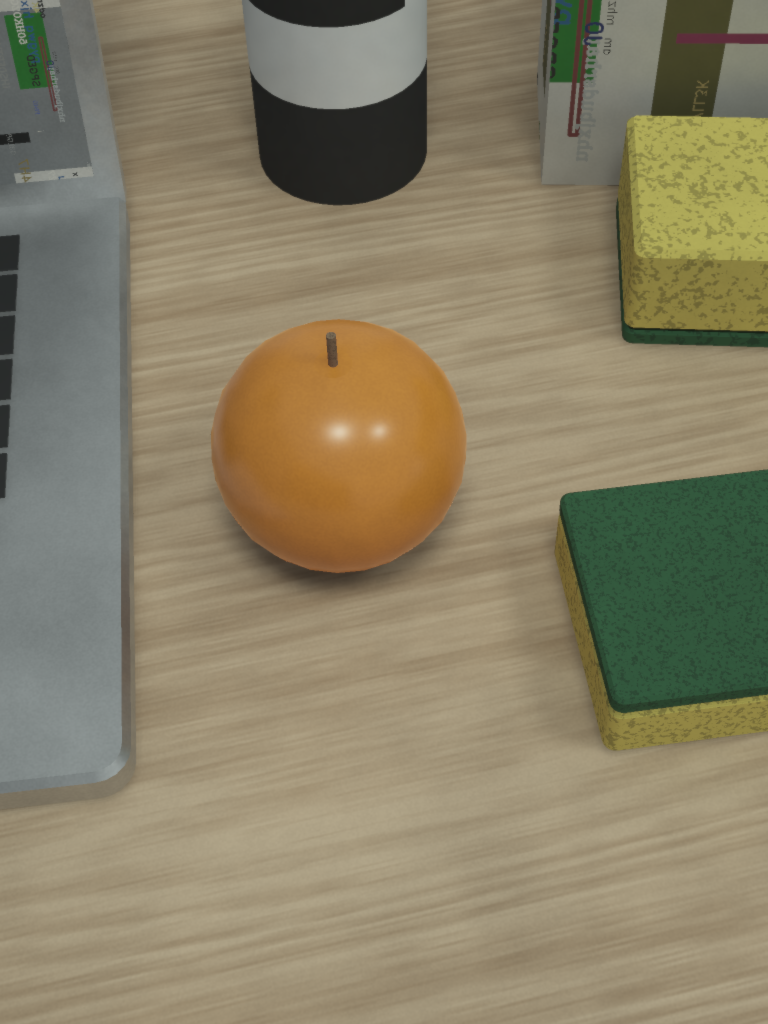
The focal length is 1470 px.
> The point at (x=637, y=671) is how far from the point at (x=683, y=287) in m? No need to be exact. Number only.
0.14
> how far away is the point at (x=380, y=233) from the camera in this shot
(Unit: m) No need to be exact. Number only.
0.50
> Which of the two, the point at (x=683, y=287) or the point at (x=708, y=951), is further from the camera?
point at (x=683, y=287)
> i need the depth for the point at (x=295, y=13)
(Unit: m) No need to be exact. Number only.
0.45
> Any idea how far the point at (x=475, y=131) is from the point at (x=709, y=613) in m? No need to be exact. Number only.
0.24
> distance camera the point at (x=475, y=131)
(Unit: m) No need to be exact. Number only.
0.53
